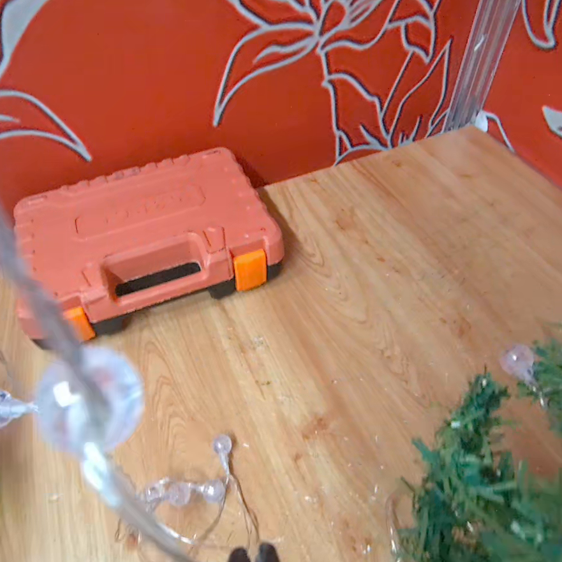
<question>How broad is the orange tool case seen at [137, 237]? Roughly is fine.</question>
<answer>~0.25 metres.</answer>
